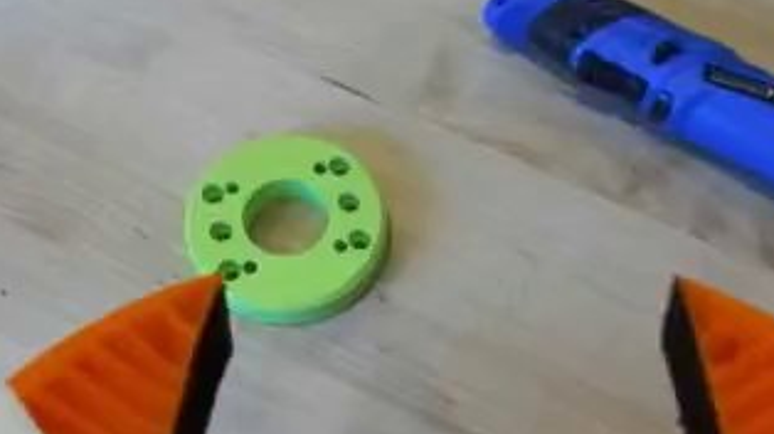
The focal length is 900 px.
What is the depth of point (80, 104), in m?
0.44
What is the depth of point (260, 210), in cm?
41.2
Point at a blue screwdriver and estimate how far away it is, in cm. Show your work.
Pixel: (711, 104)
Opposite edges: (689, 147), (735, 55)
Size in pixels = √((735 - 689)² + (147 - 55)²) = 103 px
True size ≈ 4.7 cm
Distance from the camera = focal length × true size / size in pixels = 900 × 4.7 / 103 = 41.1 cm
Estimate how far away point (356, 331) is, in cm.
39.7
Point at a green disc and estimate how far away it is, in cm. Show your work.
Pixel: (289, 289)
Opposite edges: (225, 156), (354, 302)
Size in pixels = √((354 - 225)² + (302 - 156)²) = 195 px
True size ≈ 9.0 cm
Distance from the camera = focal length × true size / size in pixels = 900 × 9.0 / 195 = 41.5 cm
